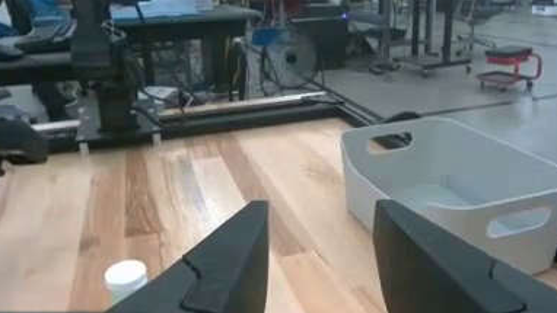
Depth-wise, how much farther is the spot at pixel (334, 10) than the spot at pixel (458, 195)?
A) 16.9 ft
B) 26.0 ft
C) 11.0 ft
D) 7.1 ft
C)
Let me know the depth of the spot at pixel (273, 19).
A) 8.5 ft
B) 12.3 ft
B)
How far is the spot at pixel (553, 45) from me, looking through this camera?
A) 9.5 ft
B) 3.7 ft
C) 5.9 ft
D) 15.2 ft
D)
